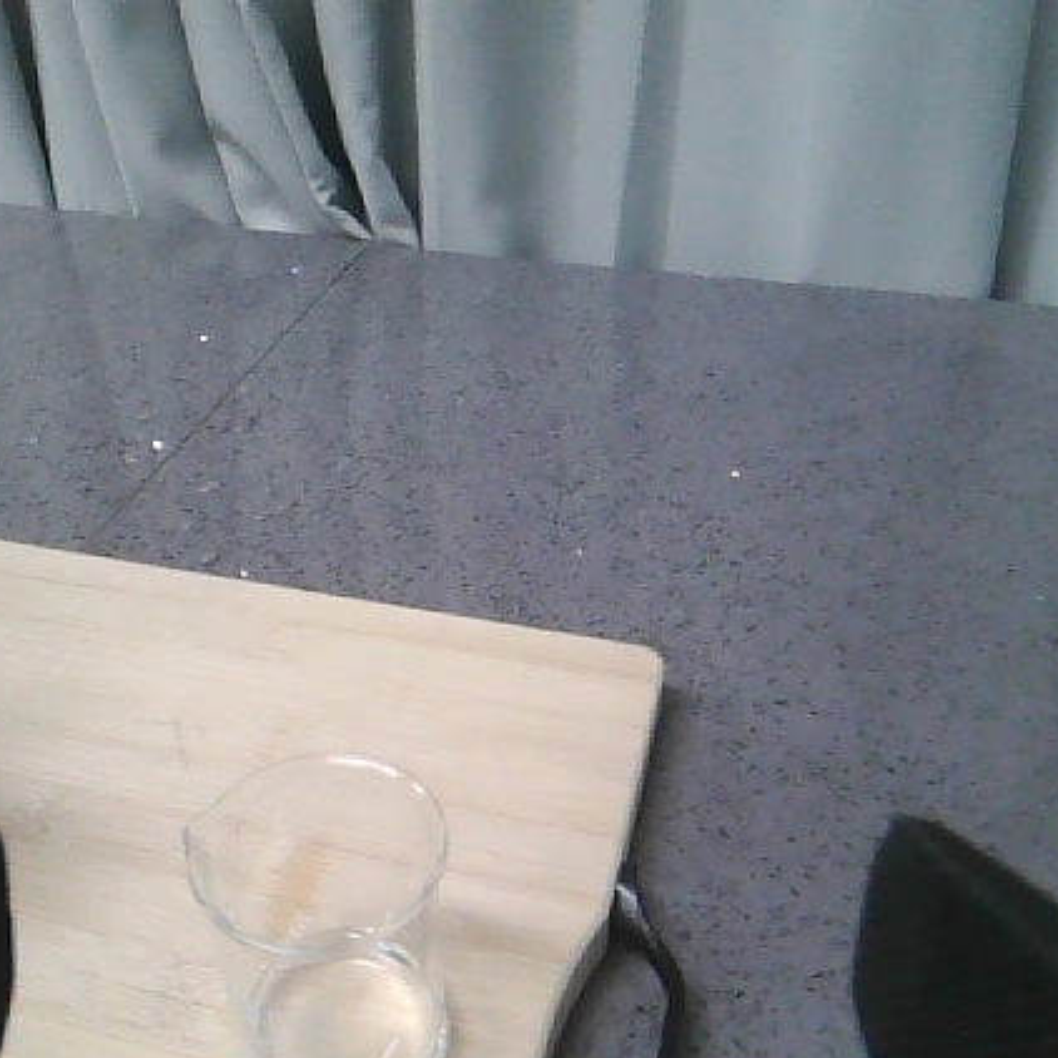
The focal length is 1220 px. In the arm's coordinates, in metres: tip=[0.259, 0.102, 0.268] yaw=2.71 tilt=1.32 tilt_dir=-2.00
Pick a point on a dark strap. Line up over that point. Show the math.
Dark strap: pixel (665, 1024)
Spot straight below the gripper: below the picture
Offset right in the picture ≈ 0.045 m
Offset up in the picture ≈ 0.087 m
Picture right, in the arm's axes = (cos(yaw), sin(yaw)) = (cos(2.71), sin(2.71)) = (-0.908, 0.418)
Picture up, in the arm's axes = (-sin(yaw), cos(yaw)) = (-0.418, -0.908)
Move = offset right × picture right + offset up × picture up = 0.045 × (-0.908, 0.418) + 0.087 × (-0.418, -0.908) = (-0.077, -0.060) m
Goal = tip + move = (0.259, 0.102) + (-0.077, -0.060) = (0.182, 0.042) m
Distance to move = √((-0.077)² + (-0.060)²) = 0.098 m
Already lined up (within 0.02 m)? 0.098 ≥ 0.02, so no
